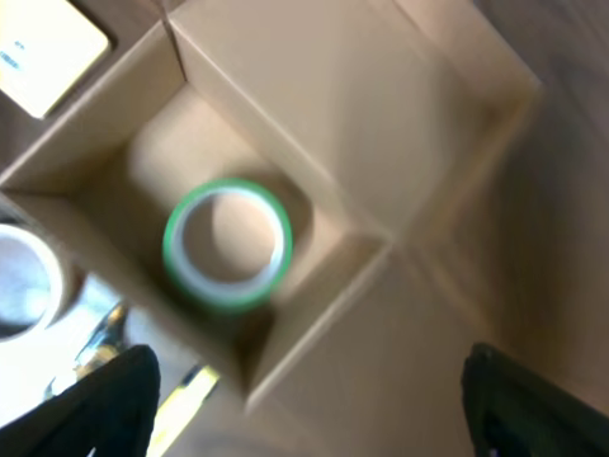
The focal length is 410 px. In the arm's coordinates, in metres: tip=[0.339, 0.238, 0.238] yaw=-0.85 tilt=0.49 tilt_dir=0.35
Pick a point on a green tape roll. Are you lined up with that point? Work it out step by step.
Green tape roll: at (232, 297)
Spot straight below the gripper: (252, 276)
Offset right in the image ≈ -0.015 m
Offset up in the image ≈ -0.014 m
Image right, in the arm's axes = (cos(yaw), sin(yaw)) = (cos(-0.85), sin(-0.85)) = (0.660, -0.751)
Image up, in the arm's axes = (-sin(yaw), cos(yaw)) = (0.751, 0.660)
Move = offset right · image right + offset up · image up = -0.015 · (0.660, -0.751) + (-0.014) · (0.751, 0.660) = (-0.020, 0.002) m
Target = tip + move = (0.339, 0.238) + (-0.020, 0.002) = (0.319, 0.240) m
Length of the move = √((-0.020)² + 0.002²) = 0.02010 m
Lined up (within 0.02 m)? 0.02010 ≥ 0.02, so no
